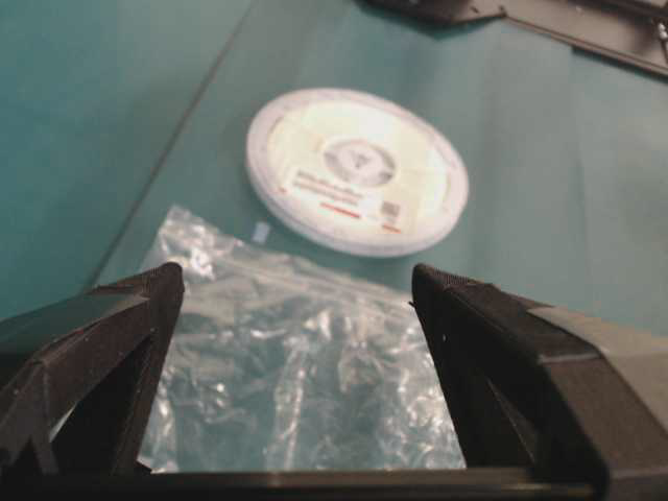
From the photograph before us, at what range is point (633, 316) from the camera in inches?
19.06

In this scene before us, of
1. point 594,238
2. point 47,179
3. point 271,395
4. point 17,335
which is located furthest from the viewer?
point 594,238

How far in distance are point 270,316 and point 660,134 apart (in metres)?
0.463

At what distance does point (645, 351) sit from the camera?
0.088 m

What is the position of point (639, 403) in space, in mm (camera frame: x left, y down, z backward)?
(-38, 19, -78)

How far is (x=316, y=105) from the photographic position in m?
0.540

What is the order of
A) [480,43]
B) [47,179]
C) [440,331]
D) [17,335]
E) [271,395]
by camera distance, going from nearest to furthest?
1. [17,335]
2. [440,331]
3. [271,395]
4. [47,179]
5. [480,43]

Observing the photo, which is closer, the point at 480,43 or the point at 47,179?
the point at 47,179

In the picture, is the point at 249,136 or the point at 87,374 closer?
the point at 87,374

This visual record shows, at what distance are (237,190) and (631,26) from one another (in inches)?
22.33

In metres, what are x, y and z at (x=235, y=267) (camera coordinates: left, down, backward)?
(0.056, 0.014, -0.430)

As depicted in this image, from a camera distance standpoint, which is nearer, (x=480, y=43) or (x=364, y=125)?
(x=364, y=125)

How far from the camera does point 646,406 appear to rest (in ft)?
0.254

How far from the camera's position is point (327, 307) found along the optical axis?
42.5 centimetres

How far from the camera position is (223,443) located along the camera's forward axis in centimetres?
35.3

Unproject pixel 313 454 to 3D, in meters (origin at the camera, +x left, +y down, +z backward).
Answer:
(0.004, 0.113, -0.361)

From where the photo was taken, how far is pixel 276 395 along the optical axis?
37.8cm

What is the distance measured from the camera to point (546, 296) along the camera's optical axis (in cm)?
47.6

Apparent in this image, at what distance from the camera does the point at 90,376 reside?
0.321 ft

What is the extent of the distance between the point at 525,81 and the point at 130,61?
14.61 inches

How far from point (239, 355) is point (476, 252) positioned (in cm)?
20.0

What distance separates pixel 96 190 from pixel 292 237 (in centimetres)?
13.7

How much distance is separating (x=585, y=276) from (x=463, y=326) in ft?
1.370
